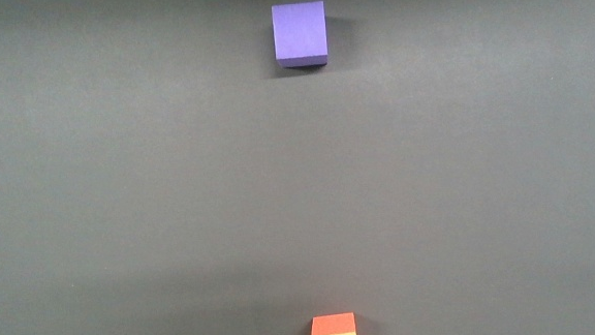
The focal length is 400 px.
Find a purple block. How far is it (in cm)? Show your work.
Pixel: (299, 24)
Edge pixels: (273, 36), (325, 32)
Span in the image = sqrt((325 - 273)^2 + (36 - 32)^2) = 52 px
Real span ≈ 6.1 cm
Distance = focal length * real span / span in the image = 400 * 6.1 / 52 = 46.9 cm
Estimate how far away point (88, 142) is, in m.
0.548
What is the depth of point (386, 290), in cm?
58.1
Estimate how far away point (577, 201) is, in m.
0.552
